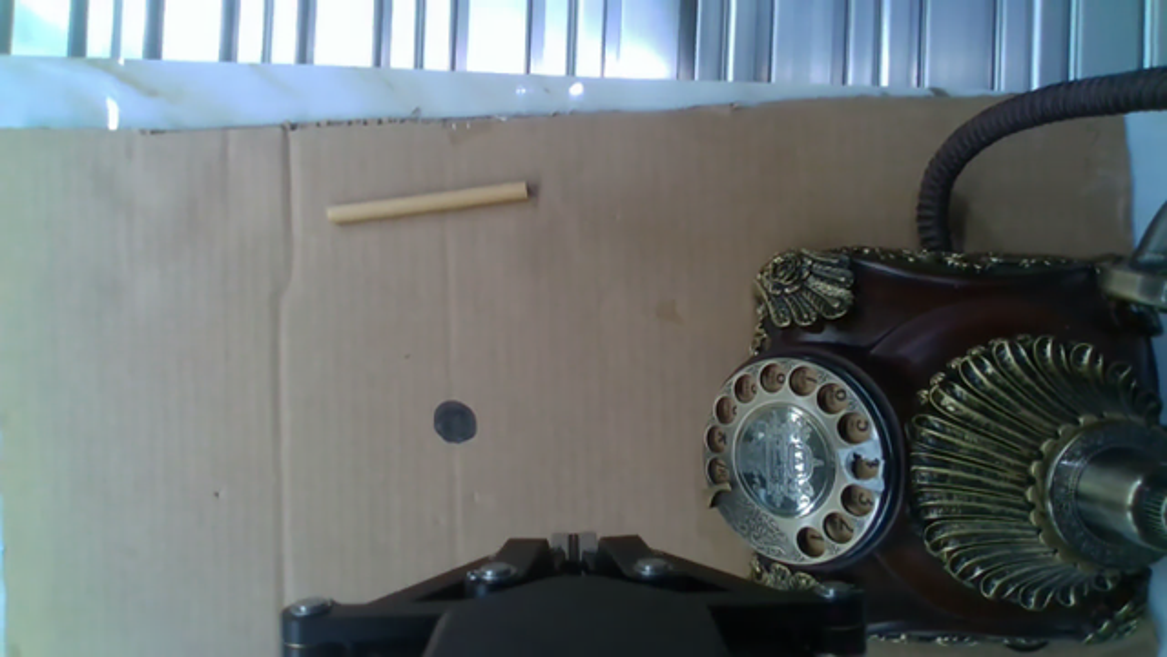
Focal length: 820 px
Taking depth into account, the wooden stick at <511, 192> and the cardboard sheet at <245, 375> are 16.3 cm apart.
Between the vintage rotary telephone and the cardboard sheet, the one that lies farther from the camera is the cardboard sheet.
